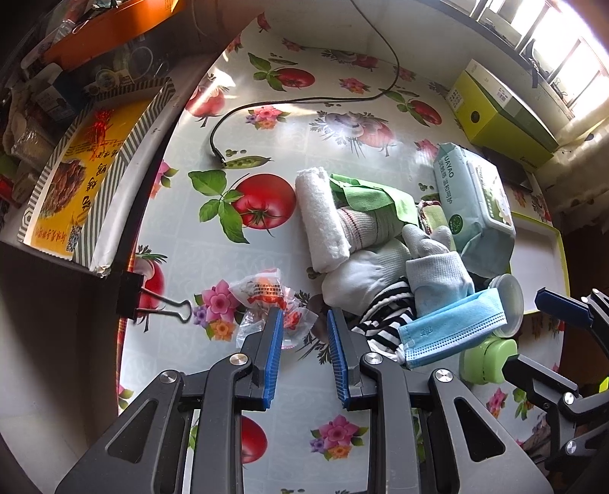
In this photo, of the surface at (246, 243) and the surface at (370, 172), the one closer to the camera is the surface at (246, 243).
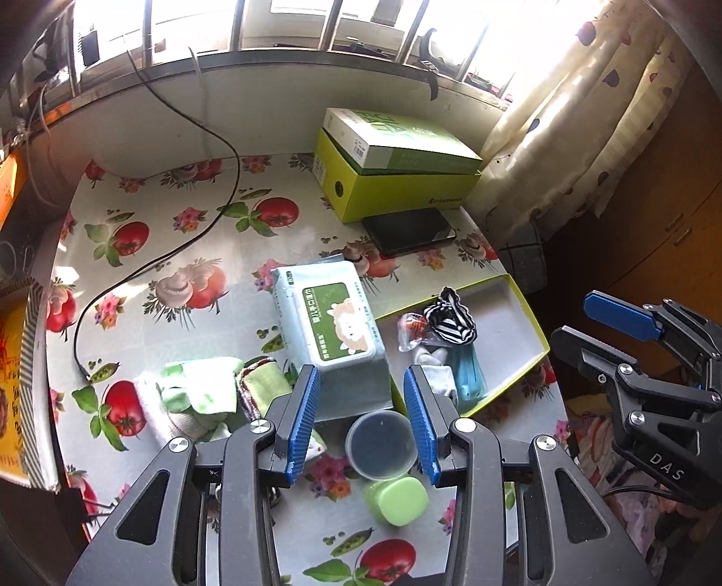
In this photo, of the surface at (413, 101) and the surface at (123, 249), the one closer to the camera is the surface at (123, 249).
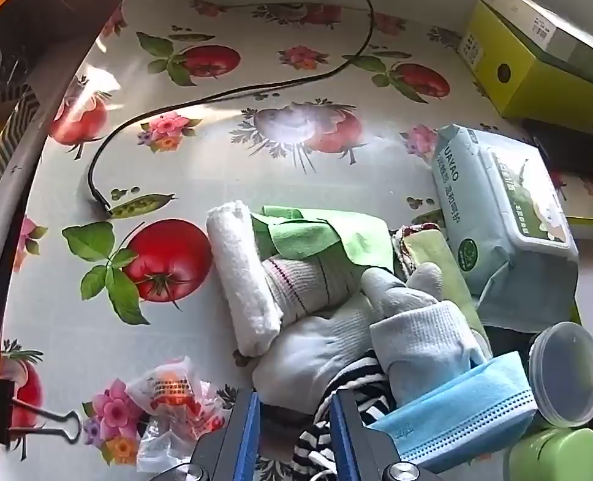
In this photo, of the surface at (174, 382) and the surface at (234, 371), the one closer to the camera is the surface at (174, 382).
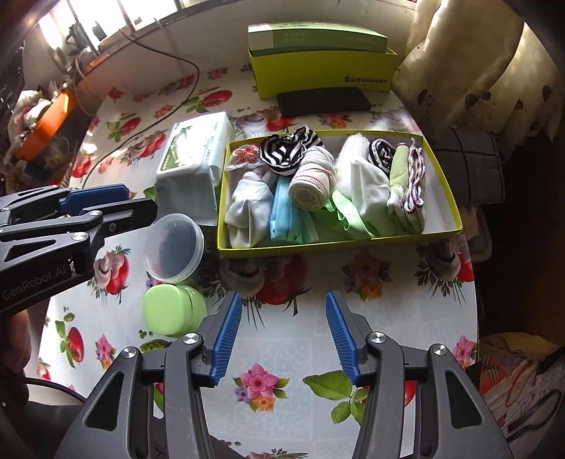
In this photo, of the surface at (426, 276) and the surface at (235, 152), the one closer to the camera is the surface at (426, 276).
